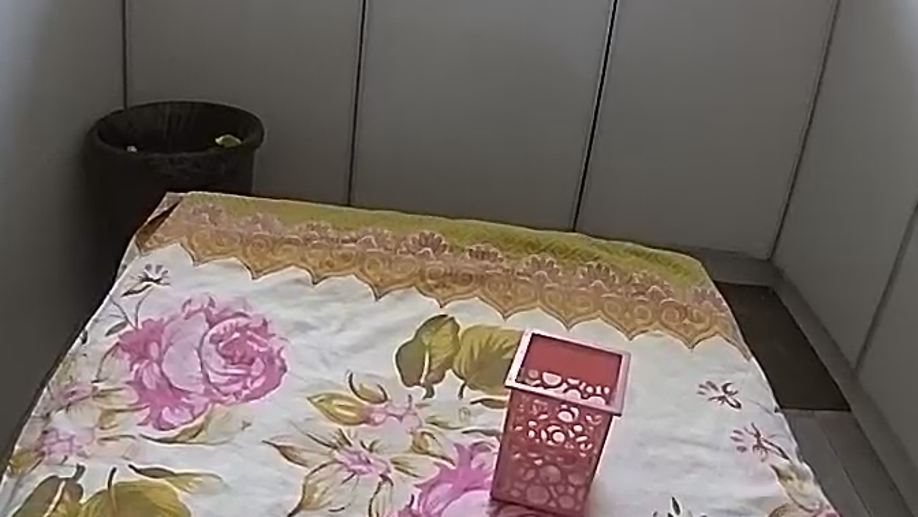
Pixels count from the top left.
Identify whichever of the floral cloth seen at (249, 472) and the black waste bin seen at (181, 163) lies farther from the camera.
The black waste bin
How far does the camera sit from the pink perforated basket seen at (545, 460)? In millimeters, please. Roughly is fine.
544 millimetres
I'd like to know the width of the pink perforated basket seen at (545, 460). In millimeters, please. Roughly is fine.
66 millimetres
